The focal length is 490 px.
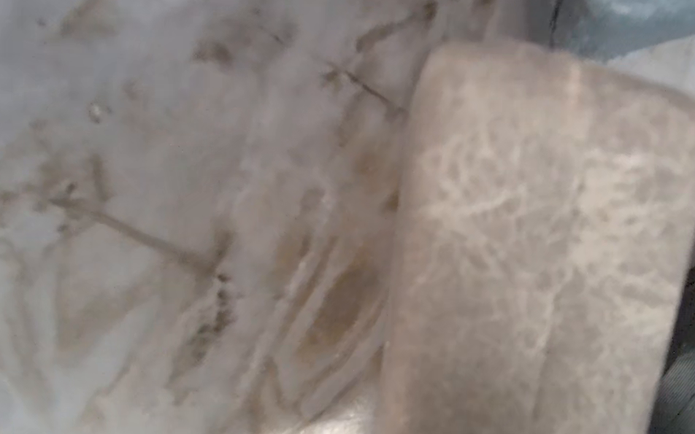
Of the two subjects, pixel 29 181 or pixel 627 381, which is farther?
pixel 29 181

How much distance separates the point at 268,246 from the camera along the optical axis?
119 mm

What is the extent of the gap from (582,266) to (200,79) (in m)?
0.089

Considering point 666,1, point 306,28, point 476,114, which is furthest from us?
point 306,28

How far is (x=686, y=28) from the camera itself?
0.271 feet

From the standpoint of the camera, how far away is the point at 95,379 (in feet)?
0.408

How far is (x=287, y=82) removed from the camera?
115 millimetres

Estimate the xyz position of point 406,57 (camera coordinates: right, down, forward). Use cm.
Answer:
(1.4, -3.1, 11.3)

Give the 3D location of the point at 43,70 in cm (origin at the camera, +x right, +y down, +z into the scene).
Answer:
(-5.6, -2.4, 11.7)

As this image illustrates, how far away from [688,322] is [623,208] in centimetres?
6.6

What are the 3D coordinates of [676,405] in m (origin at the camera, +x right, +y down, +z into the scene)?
(0.072, 0.038, 0.091)

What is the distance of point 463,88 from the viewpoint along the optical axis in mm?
50

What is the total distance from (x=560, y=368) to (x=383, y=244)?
6.9 centimetres

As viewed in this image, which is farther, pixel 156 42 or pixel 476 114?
pixel 156 42

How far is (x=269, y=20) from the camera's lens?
11.4 centimetres

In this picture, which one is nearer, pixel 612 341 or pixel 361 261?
pixel 612 341

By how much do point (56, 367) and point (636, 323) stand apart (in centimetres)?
12.4

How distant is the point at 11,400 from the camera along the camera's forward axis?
12.6 cm

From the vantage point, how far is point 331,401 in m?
0.122

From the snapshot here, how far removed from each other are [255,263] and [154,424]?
0.045 m

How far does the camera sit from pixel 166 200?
4.68 inches

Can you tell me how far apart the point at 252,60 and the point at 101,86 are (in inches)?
1.16

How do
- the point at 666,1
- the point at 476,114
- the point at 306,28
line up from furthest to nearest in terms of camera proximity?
the point at 306,28
the point at 666,1
the point at 476,114
